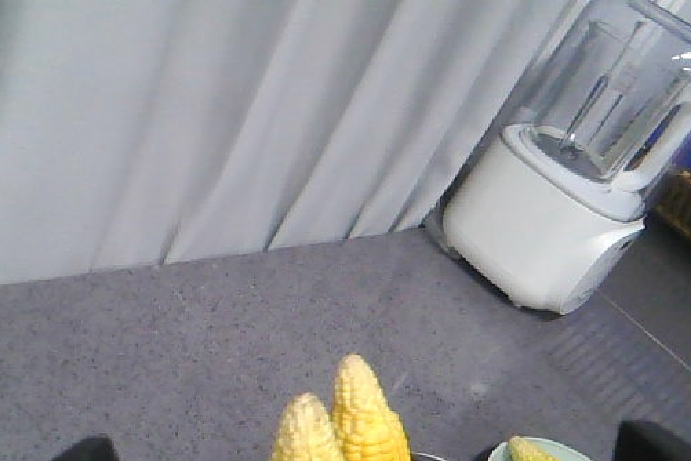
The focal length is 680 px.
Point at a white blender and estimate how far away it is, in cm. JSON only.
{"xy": [548, 210], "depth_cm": 80.3}
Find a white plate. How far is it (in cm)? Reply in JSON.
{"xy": [556, 449], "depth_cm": 64.6}
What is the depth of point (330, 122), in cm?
64.8
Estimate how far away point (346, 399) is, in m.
0.310
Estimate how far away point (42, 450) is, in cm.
43.6
